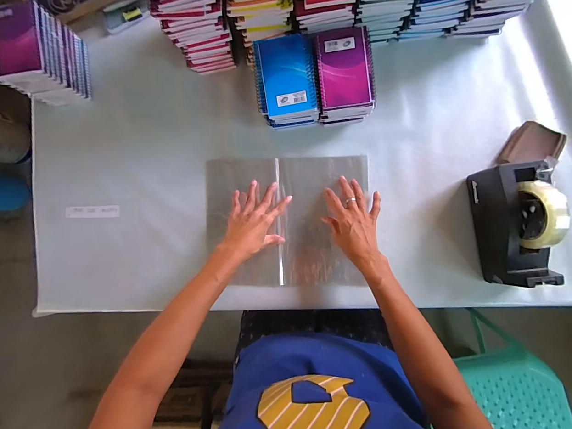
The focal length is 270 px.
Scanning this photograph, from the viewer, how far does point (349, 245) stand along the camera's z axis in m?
0.455

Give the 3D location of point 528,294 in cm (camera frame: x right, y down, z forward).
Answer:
(44.5, 14.6, 49.1)

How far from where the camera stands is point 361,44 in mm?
457

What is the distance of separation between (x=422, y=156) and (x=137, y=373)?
0.576 m

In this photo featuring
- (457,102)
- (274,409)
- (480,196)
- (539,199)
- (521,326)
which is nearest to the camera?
(274,409)

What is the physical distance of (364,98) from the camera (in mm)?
453

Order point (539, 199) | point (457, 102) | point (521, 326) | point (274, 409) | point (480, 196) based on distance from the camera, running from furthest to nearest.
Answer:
point (521, 326), point (457, 102), point (480, 196), point (539, 199), point (274, 409)

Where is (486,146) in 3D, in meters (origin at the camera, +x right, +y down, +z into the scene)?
(0.391, -0.132, 0.520)

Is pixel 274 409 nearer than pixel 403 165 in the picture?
Yes

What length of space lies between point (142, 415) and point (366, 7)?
0.653 meters

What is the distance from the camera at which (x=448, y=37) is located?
537mm

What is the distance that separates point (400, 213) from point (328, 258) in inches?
6.61

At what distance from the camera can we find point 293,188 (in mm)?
543

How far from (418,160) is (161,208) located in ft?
1.814

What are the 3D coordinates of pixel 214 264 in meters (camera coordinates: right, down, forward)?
(-0.112, 0.078, 0.421)

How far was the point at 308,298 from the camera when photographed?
0.538 meters

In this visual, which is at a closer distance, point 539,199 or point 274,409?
point 274,409

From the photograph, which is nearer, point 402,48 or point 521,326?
point 402,48

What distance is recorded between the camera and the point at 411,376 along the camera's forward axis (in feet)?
1.207

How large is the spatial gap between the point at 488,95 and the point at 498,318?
4.976 ft

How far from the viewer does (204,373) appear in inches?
51.18

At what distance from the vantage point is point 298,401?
292mm

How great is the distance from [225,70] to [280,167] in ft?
0.776
